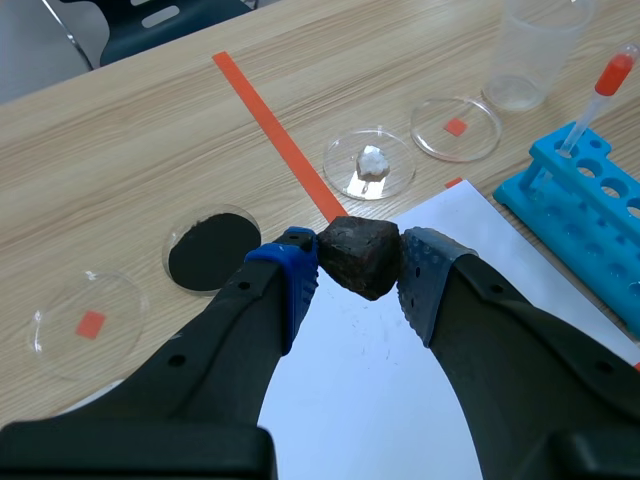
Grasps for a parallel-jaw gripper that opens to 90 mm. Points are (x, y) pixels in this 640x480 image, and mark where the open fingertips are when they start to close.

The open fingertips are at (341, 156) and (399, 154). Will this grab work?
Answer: Yes

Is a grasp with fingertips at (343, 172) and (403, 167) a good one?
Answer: Yes

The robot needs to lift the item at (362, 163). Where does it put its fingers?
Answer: [[347, 162], [399, 165]]

